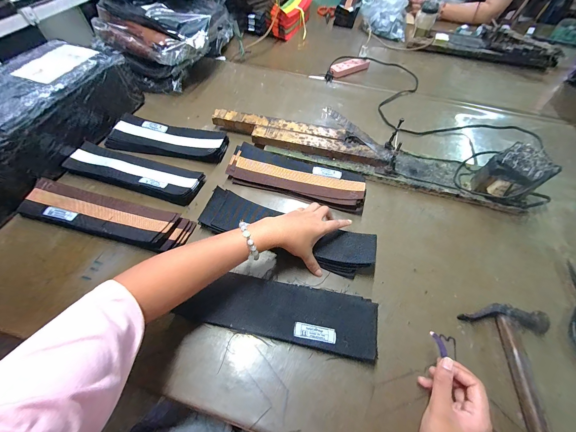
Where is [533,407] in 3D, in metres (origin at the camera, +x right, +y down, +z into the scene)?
(0.326, 0.255, 0.329)

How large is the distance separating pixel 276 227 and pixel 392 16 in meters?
1.11

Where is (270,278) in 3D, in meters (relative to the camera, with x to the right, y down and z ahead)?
(-0.031, 0.108, 0.426)

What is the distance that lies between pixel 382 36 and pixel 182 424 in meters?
1.37

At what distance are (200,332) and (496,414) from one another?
43.3cm

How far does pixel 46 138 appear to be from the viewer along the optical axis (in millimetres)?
505

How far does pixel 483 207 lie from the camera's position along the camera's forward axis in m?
0.53

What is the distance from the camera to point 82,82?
0.53m

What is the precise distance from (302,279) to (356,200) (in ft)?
0.62

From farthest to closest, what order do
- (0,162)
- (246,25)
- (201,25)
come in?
(246,25) > (201,25) > (0,162)

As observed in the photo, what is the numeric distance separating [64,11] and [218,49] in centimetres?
108.1

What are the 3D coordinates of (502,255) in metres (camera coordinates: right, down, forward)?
(0.406, 0.074, 0.467)

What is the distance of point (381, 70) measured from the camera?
90.5cm

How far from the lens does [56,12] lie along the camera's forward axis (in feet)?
3.92

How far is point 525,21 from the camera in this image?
4.832 feet

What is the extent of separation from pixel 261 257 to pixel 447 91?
42.71 inches

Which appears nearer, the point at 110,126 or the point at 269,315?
the point at 269,315

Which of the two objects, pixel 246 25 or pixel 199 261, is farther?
pixel 246 25

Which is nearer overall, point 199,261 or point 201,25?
point 199,261

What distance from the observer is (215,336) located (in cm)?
37.9

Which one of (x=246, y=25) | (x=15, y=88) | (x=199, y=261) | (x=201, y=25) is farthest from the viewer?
(x=246, y=25)

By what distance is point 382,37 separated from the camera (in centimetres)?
102.1

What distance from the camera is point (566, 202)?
0.55 m
